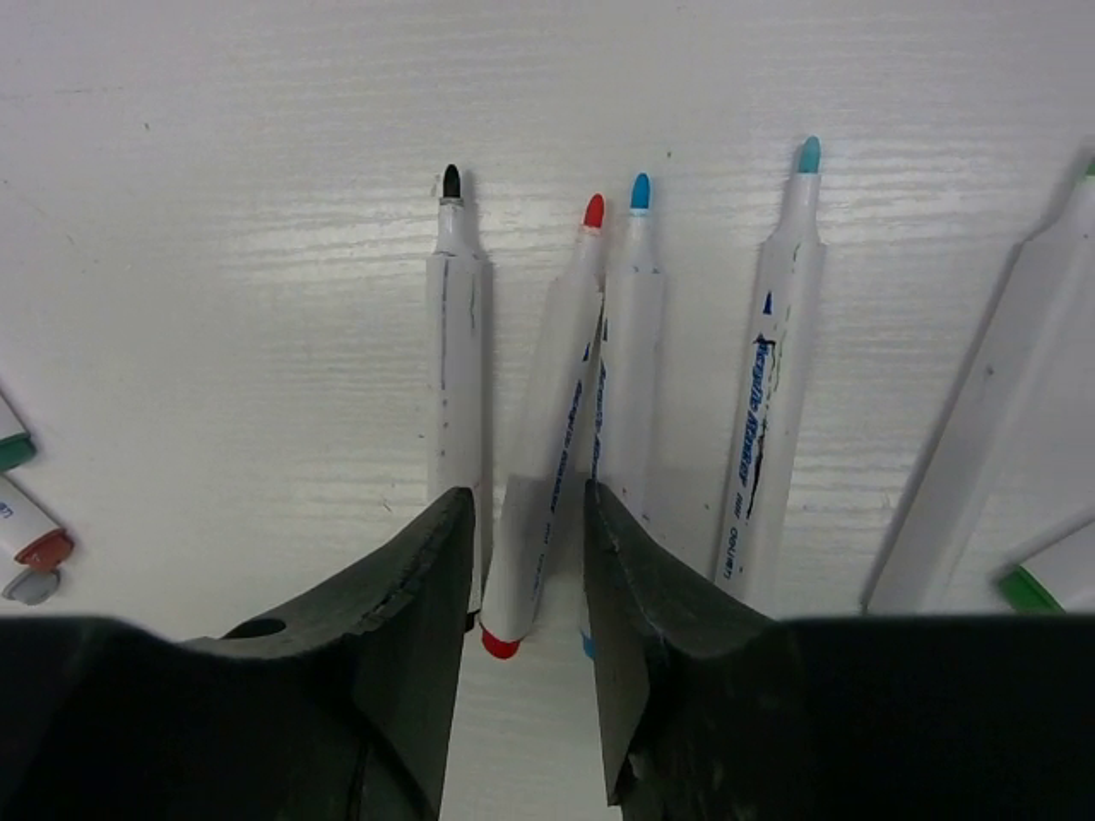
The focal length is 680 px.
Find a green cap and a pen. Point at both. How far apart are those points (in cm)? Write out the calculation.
Green cap: pixel (1020, 589), depth ≈ 14.5 cm
Pen: pixel (793, 255), depth ≈ 14.1 cm
Offset across the image ≈ 8.8 cm
Depth offset = 14.5 - 14.1 = 0.4 cm
Distance = sqrt(offset across the image^2 + depth offset^2) = sqrt(8.8^2 + 0.4^2) = 8.8 cm
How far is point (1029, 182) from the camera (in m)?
0.13
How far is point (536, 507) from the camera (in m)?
0.16
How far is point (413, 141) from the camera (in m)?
0.15
